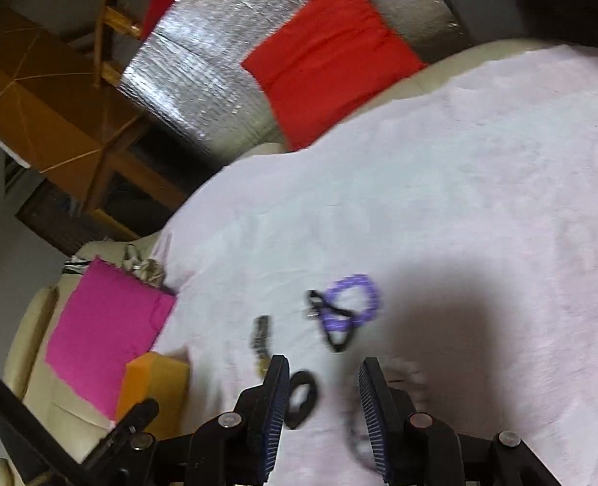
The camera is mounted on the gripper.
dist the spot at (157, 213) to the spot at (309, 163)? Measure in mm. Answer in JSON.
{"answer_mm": 796}
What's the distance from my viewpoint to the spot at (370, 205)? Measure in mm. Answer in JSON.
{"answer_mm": 307}
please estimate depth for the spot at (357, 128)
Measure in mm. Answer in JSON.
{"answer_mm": 469}
